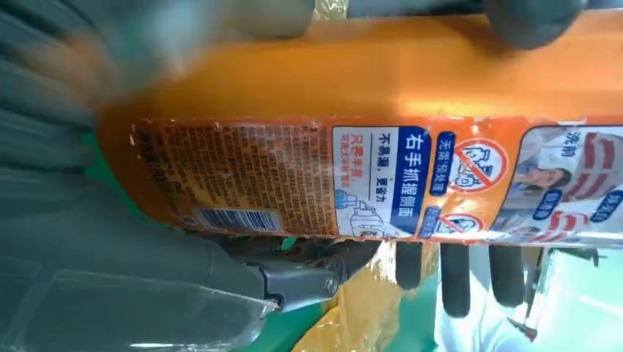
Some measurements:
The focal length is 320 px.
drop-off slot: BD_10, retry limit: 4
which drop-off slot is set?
The drop-off slot is BD_10.
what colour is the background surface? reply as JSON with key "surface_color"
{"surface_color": "green"}
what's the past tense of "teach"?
The past tense of "teach" is "taught".
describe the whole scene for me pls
A shiny orange container with a printed Chinese label lies sideways across the view, close to the camera. Dark grey and black gripper parts are around it. Behind it are some crinkly gold material and a green surface.
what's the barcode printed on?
the orange container's label
Can you tell if the yellow sheet located at x=361, y=315 is closer to the camera than the surface at x=311, y=91? Return a boolean.
False
